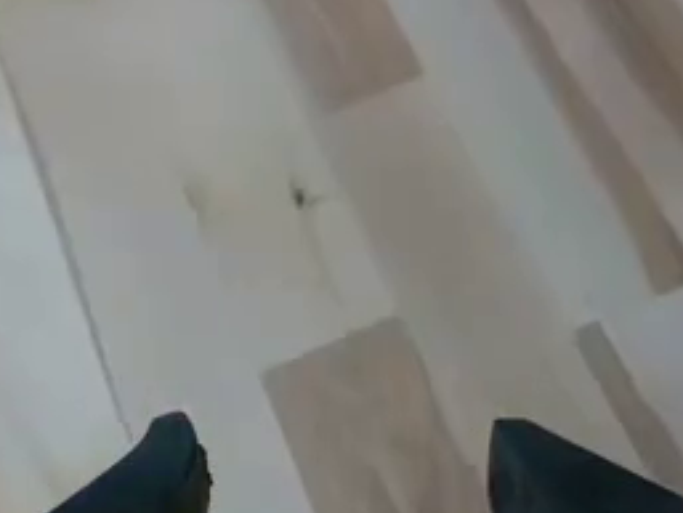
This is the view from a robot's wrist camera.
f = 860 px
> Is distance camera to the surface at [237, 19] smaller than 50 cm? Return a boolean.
true
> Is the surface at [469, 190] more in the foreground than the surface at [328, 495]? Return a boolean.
false
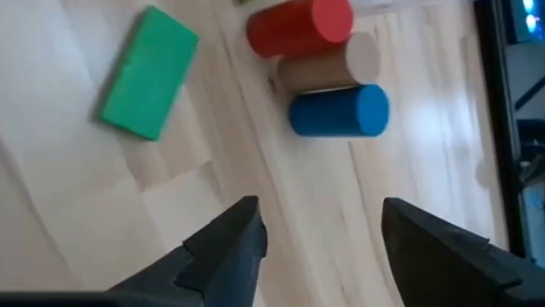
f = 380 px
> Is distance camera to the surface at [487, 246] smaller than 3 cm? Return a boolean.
false
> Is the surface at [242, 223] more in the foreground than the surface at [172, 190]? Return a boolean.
true
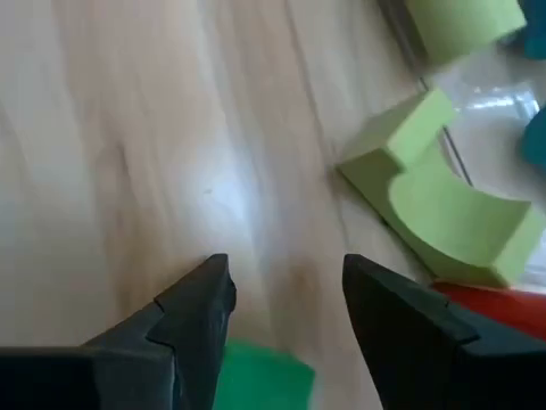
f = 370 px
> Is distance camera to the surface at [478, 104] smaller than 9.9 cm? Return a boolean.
false
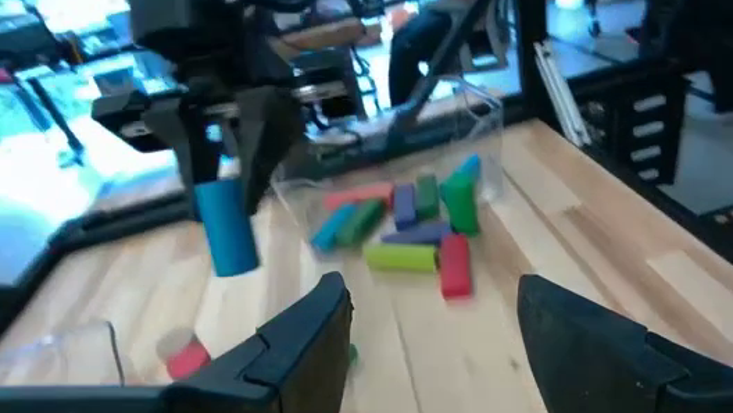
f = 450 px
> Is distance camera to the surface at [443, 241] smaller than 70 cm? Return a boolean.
true
